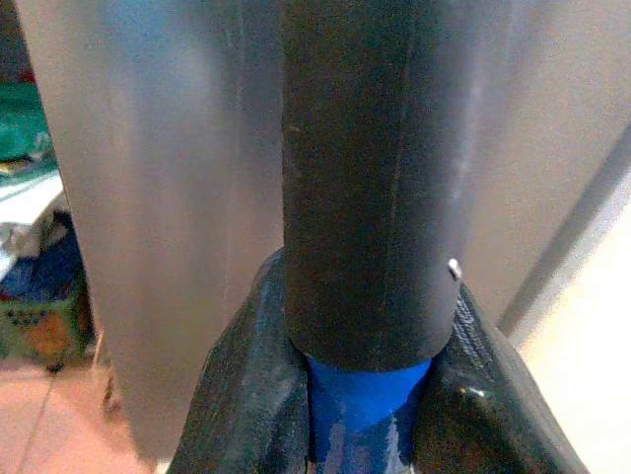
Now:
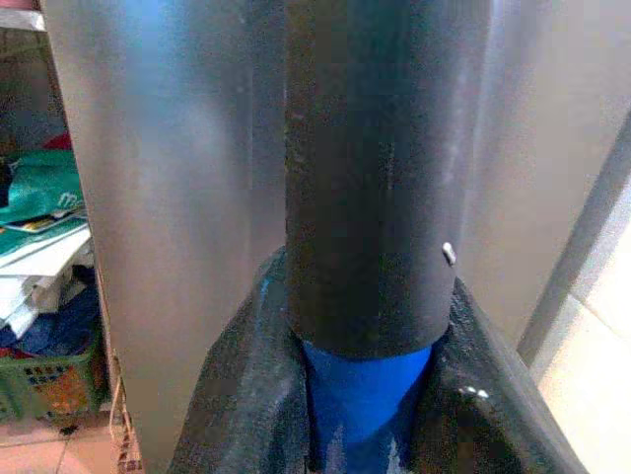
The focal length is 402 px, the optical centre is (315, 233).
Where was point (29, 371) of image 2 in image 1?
[11, 314]
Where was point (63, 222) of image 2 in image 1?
[39, 166]
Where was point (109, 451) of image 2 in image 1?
[94, 391]
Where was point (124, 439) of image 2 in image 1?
[109, 381]
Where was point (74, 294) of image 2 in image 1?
[56, 239]
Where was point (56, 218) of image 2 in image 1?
[32, 159]
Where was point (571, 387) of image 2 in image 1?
[545, 357]
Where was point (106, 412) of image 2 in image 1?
[91, 355]
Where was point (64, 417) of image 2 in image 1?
[49, 356]
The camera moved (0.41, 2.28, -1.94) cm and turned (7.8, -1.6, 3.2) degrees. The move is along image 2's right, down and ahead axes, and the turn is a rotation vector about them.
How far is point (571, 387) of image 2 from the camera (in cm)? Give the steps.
In image 1: (545, 357)
Lens distortion: small
With the camera's turn undone = (545, 357) rotated by (-7.8, 1.6, -3.2) degrees = (581, 408)
Parallax in y = 408 - 387 = 21 px
Pixels from centre = 408 - 233 = 175 px
Depth = (focal length · move down - pixels from centre · move ahead) / parallax = (402 · 2.28 - 175 · (-1.94)) / 21 = (916.56 - (-339.5)) / 21 = 1256.06 / 21 = 59.8 cm
